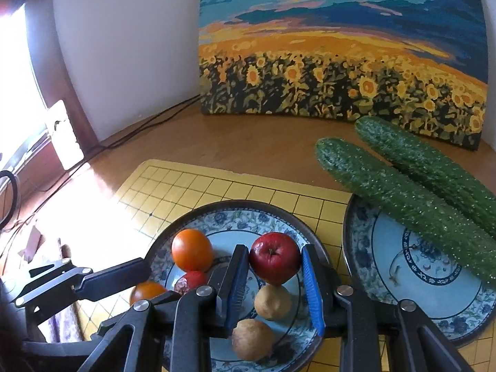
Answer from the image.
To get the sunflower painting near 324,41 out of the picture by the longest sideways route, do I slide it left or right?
Left.
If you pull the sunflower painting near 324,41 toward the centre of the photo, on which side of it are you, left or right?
Left.
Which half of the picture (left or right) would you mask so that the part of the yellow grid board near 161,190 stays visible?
Right.
